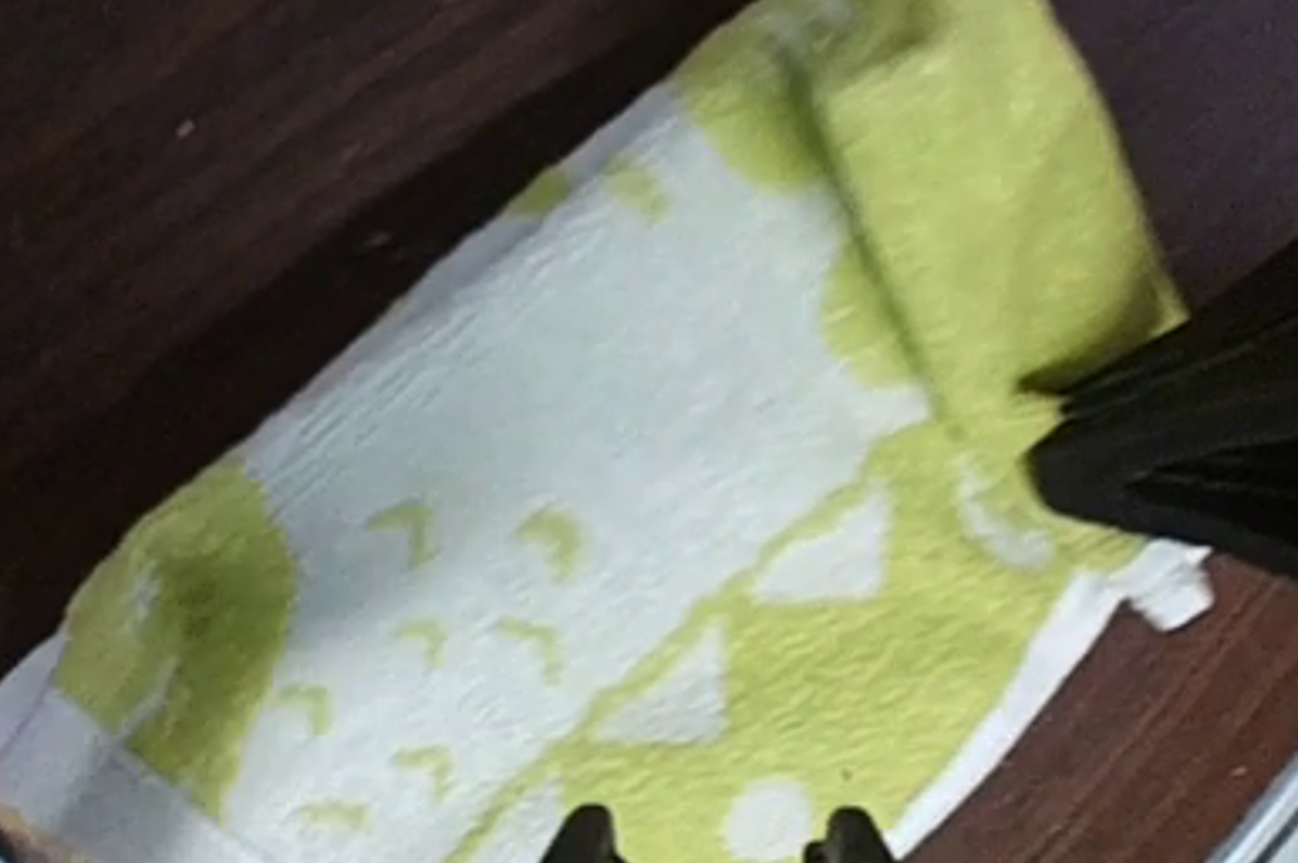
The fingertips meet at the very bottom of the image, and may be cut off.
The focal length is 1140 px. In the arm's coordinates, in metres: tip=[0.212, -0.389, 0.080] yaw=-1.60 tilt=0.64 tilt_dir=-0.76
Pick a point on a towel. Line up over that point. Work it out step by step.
Towel: pixel (652, 524)
Spot straight below the gripper: (525, 674)
Gap right in the image ≈ 0.018 m
Gap up in the image ≈ 0.021 m
Image right, in the arm's axes = (cos(yaw), sin(yaw)) = (cos(-1.60), sin(-1.60)) = (-0.029, -1.000)
Image up, in the arm's axes = (-sin(yaw), cos(yaw)) = (1.000, -0.029)
Move = gap right × image right + gap up × image up = 0.018 × (-0.029, -1.000) + 0.021 × (1.000, -0.029) = (0.020, -0.019) m
New position = tip + move = (0.212, -0.389) + (0.020, -0.019) = (0.232, -0.408) m
Length of the move = √(0.020² + (-0.019)²) = 0.028 m
Lined up before moving (within 0.02 m)? 0.028 ≥ 0.02, so no
